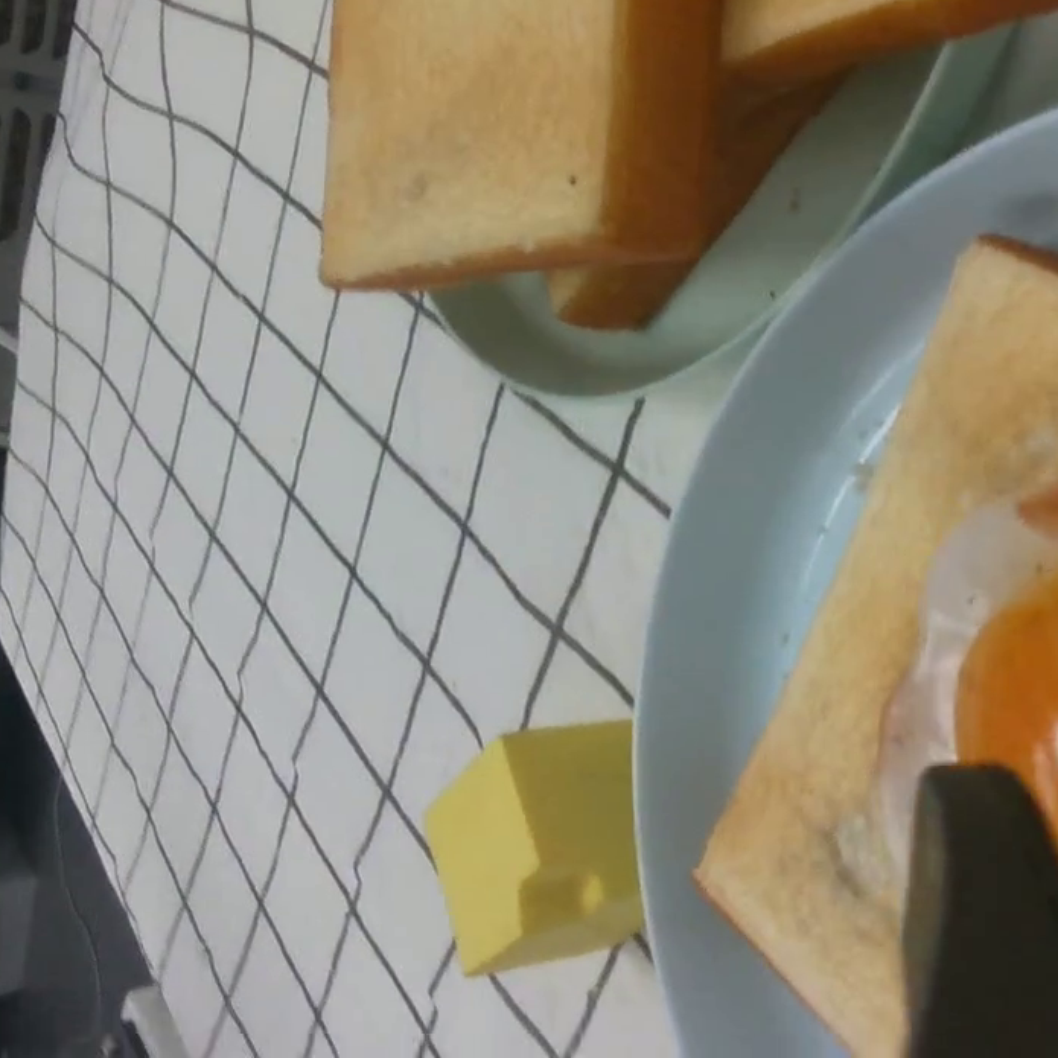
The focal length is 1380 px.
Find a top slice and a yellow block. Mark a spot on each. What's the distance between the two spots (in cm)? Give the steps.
Top slice: at (525, 73), depth ~ 20.9 cm
Yellow block: at (532, 831), depth ~ 24.3 cm
Gap across the image ~ 12.2 cm
Depth gap = 24.3 - 20.9 = 3.4 cm
Total distance = sqrt(gap across the image**2 + depth gap**2) = sqrt(12.2**2 + 3.4**2) = 12.7 cm
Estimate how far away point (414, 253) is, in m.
0.24
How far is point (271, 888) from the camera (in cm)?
41.4
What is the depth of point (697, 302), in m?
0.26
